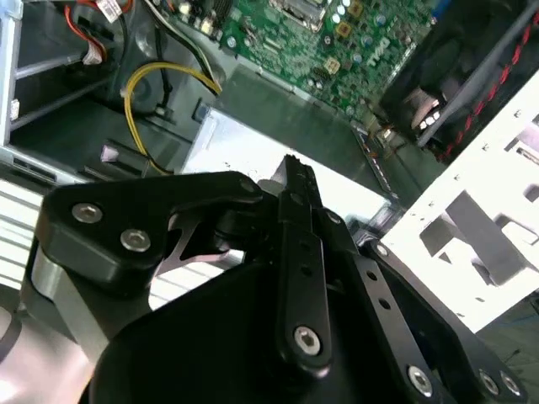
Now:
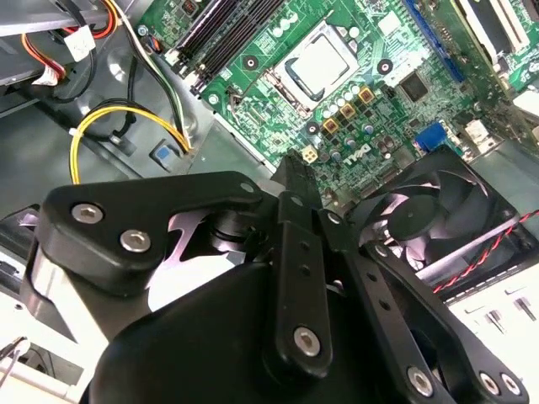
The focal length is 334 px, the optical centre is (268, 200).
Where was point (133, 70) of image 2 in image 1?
[158, 42]
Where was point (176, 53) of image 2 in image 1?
[188, 5]
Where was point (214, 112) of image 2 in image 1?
[236, 56]
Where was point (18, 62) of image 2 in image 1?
[69, 48]
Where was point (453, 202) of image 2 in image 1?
[478, 34]
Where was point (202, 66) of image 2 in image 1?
[213, 14]
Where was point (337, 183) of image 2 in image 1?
[367, 89]
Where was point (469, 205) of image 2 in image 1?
[494, 26]
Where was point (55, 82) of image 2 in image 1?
[100, 60]
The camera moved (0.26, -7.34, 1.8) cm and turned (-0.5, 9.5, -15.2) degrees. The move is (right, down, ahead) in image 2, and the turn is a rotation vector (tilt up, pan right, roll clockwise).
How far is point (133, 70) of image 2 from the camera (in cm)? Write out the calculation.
Match in image 1: (158, 42)
Lens distortion: small
Without the rotation = (158, 42) rotated by (0.5, -9.5, 15.2) degrees = (143, -4)
Disparity in y = -4 - 70 = -74 px
Pixels from centre = -4 - 200 = -204 px
Depth = (focal length * move down - pixels from centre * move ahead) / disparity = (334 * (-7.34) - (-204) * 1.8) / (-74) = (-2451.56 - (-367.2)) / (-74) = -2084.36 / (-74) = 28.2 cm
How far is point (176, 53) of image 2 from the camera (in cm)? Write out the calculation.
Match in image 1: (188, 5)
Lens distortion: small
Without the rotation = (188, 5) rotated by (0.5, -9.5, 15.2) degrees = (185, -30)
Disparity in y = -30 - 53 = -83 px
Pixels from centre = -30 - 200 = -230 px
Depth = (focal length * move down - pixels from centre * move ahead) / disparity = (334 * (-7.34) - (-230) * 1.8) / (-83) = (-2451.56 - (-414)) / (-83) = -2037.56 / (-83) = 24.5 cm
